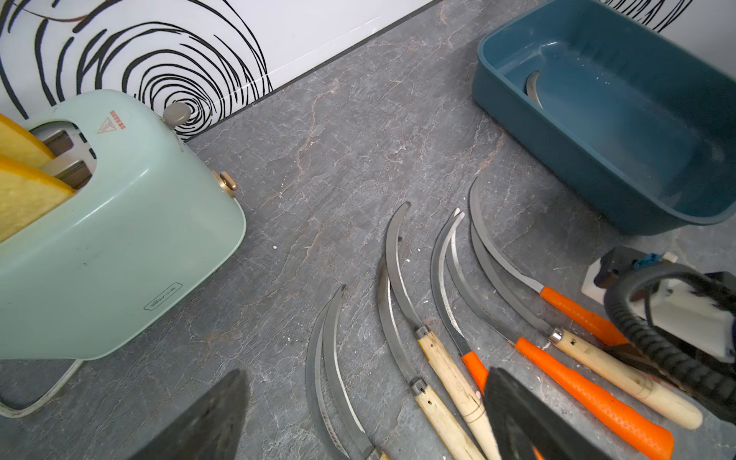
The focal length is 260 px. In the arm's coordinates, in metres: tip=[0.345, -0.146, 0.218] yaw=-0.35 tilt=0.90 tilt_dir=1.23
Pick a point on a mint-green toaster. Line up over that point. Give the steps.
Mint-green toaster: at (103, 264)
Spot straight below the gripper: (369, 364)
Offset right in the picture: about -0.215 m
Offset up in the picture: about 0.072 m
Picture right, in the arm's axes = (cos(yaw), sin(yaw)) = (cos(-0.35), sin(-0.35)) = (0.939, -0.343)
Picture up, in the arm's axes = (-sin(yaw), cos(yaw)) = (0.343, 0.939)
Move = offset right * picture right + offset up * picture up = -0.215 * (0.939, -0.343) + 0.072 * (0.343, 0.939) = (-0.177, 0.141) m
Target = tip + move = (0.345, -0.146) + (-0.177, 0.141) = (0.168, -0.005) m
Distance to move = sqrt((-0.177)^2 + 0.141^2) = 0.226 m
Already lined up (within 0.02 m)? 0.226 >= 0.02, so no
